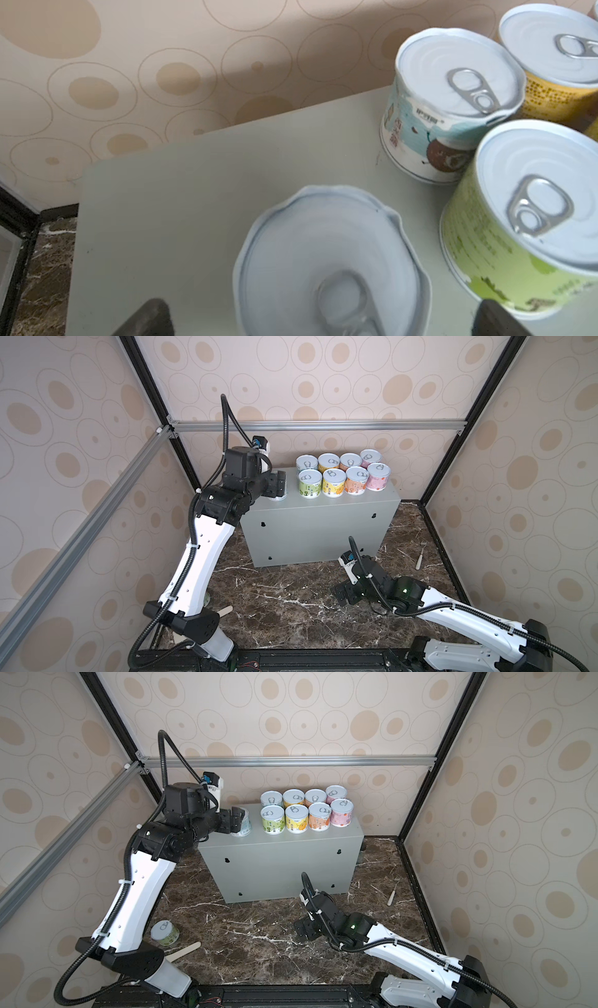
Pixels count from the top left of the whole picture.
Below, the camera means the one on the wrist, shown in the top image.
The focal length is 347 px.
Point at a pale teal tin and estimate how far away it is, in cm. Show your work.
Location: (441, 133)
Edge pixels: (391, 158), (490, 40)
Span in pixels = sqrt((490 - 391)^2 + (158 - 40)^2) = 154 px
Actual span ≈ 9.4 cm
Distance = focal length * actual span / span in pixels = 347 * 9.4 / 154 = 21.2 cm
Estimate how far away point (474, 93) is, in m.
0.194
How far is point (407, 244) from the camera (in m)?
0.141
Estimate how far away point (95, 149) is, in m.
0.544
